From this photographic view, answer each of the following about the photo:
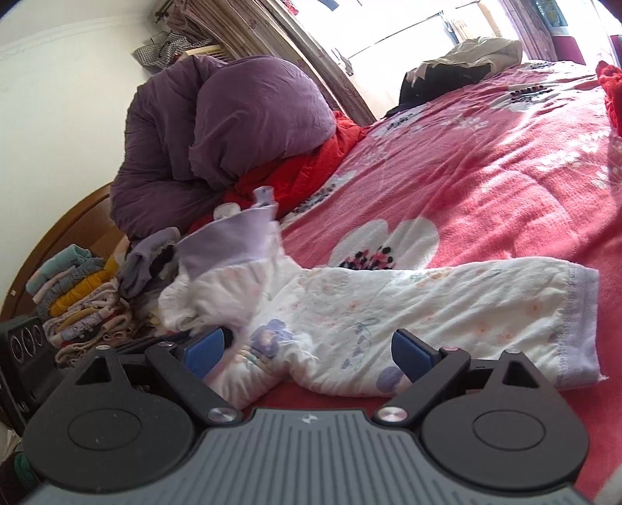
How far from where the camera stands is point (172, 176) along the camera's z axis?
35.75 inches

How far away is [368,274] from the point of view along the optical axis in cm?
30.5

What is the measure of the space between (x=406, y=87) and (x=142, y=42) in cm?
225.9

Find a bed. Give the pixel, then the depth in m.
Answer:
(486, 163), 0.323 m

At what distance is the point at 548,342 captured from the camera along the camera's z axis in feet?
0.411

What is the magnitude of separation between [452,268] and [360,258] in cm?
14.3

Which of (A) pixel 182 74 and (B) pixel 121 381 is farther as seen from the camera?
(A) pixel 182 74

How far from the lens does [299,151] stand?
2.463 ft

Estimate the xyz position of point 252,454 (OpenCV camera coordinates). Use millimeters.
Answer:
(-10, 36, 45)

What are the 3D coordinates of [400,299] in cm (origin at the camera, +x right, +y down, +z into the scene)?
(8.1, 3.3, 24.2)

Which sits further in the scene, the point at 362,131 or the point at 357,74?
the point at 357,74

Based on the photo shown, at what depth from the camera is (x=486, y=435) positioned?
0.044 meters

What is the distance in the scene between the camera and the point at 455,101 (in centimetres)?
64.1

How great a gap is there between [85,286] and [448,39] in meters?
3.744

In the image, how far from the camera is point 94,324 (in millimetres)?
562

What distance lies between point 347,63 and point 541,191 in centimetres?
322.1

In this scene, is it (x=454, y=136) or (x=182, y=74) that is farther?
(x=182, y=74)

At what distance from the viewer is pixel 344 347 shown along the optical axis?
0.230 meters

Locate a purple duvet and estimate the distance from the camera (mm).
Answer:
(233, 128), 663 mm
